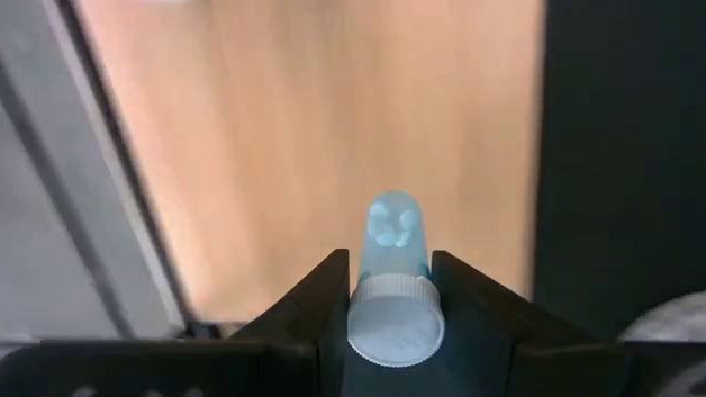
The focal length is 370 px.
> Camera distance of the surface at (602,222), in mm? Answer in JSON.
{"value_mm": 167}
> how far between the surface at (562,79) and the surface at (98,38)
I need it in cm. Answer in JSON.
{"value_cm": 20.3}
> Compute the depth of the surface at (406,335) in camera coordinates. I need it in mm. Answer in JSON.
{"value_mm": 87}
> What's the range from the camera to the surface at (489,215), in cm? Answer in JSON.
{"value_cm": 16.9}
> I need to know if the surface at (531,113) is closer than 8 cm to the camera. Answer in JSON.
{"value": false}
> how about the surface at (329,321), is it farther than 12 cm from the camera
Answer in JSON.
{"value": false}
